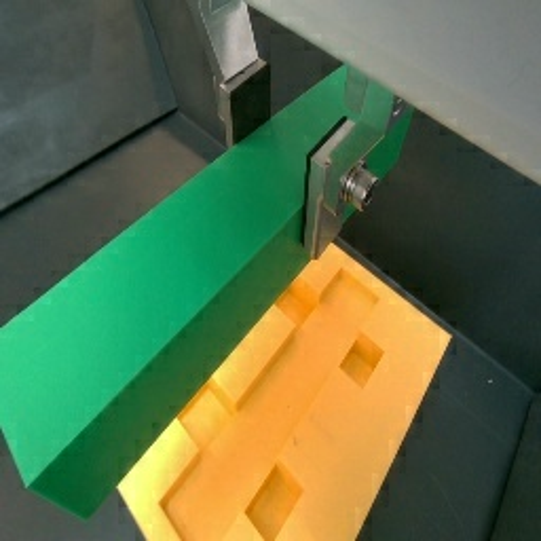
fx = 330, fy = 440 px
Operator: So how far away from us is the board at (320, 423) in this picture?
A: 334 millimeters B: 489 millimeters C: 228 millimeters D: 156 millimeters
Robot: C: 228 millimeters
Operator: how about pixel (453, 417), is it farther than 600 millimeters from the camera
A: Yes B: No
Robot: B: No
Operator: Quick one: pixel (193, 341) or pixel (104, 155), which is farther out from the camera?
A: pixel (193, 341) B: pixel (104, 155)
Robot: B: pixel (104, 155)
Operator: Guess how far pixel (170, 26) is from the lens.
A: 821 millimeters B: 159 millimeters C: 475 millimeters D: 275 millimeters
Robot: C: 475 millimeters
